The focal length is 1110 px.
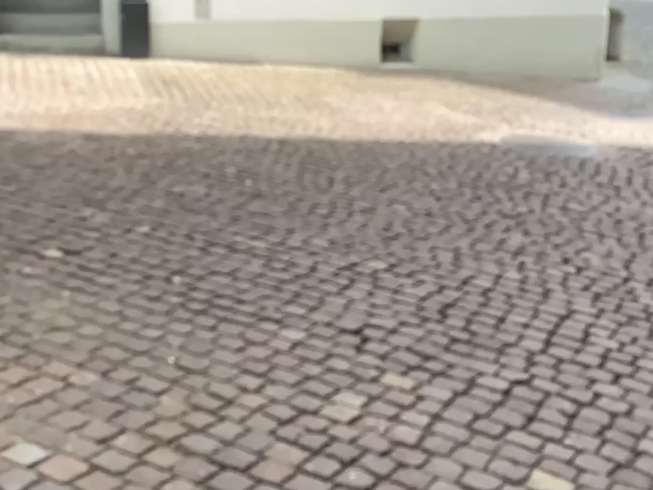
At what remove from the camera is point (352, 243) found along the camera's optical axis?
4.98m

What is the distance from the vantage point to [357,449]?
3.03 meters

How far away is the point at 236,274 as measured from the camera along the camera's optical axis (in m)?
4.37

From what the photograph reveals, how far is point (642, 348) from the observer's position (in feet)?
13.4

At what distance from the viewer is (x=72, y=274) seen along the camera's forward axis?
4184 millimetres

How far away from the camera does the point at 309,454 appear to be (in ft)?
9.75

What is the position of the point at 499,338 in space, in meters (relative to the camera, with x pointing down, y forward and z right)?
(0.33, 4.02, 0.62)

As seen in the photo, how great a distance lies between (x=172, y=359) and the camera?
3.48 meters

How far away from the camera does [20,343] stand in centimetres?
347

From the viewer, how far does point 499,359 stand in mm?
3818
